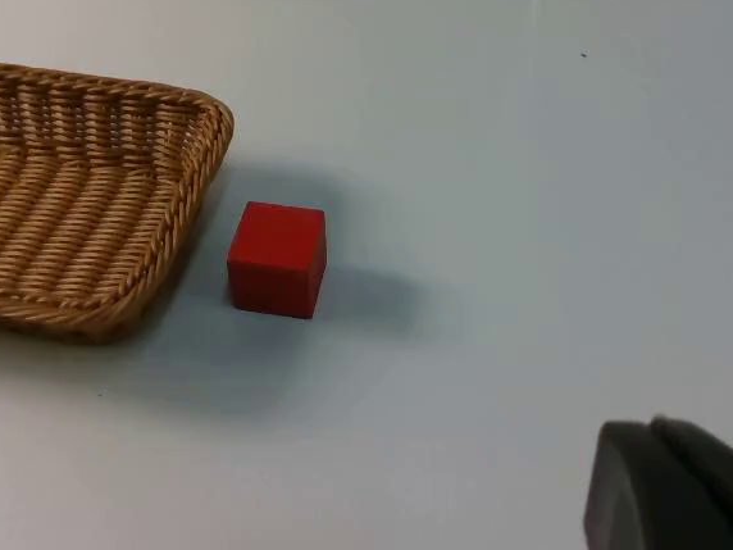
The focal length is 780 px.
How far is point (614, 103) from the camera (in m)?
0.627
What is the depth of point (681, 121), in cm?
61.1
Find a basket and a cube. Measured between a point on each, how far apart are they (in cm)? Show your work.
Basket: at (189, 204), depth ≈ 47.7 cm
Cube: at (278, 259), depth ≈ 45.1 cm
Offset in the image plane ≈ 6.6 cm
Depth offset = 47.7 - 45.1 = 2.6 cm
Total distance = √(offset in the image plane² + depth offset²) = √(6.6² + 2.6²) = 7.1 cm
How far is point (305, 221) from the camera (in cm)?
47.2
